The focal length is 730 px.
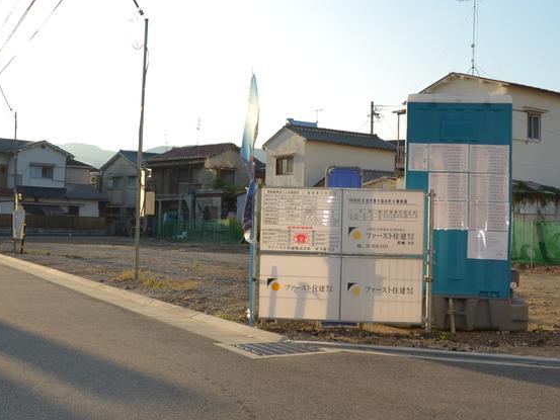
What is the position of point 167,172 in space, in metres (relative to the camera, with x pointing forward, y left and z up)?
(63.65, 9.78, 3.29)

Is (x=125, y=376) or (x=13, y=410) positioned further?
(x=125, y=376)

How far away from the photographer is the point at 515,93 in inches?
1368

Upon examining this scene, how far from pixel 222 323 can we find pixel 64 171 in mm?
56774

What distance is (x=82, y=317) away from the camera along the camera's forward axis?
11654 mm

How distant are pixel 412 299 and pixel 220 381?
13.0 feet

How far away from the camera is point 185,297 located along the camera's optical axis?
1503 centimetres

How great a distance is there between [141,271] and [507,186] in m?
13.2

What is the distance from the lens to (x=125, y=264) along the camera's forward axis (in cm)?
2546

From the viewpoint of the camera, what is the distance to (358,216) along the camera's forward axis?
33.7 feet

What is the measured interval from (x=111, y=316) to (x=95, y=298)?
2976 mm

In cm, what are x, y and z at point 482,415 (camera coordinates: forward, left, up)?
(597, -166, -168)

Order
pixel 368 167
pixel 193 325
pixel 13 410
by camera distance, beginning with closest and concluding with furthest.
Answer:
1. pixel 13 410
2. pixel 193 325
3. pixel 368 167

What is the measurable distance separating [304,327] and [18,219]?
76.6 feet

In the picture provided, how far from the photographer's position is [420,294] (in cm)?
1019

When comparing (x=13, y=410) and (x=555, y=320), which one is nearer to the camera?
(x=13, y=410)

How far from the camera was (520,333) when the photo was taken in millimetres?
10453

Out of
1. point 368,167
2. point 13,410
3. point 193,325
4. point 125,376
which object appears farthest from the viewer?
point 368,167

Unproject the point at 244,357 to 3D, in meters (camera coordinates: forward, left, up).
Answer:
(8.43, 0.40, -1.69)

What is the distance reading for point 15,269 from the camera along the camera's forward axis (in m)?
21.5

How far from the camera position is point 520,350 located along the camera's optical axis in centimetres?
933

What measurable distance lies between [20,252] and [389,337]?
23.8 metres
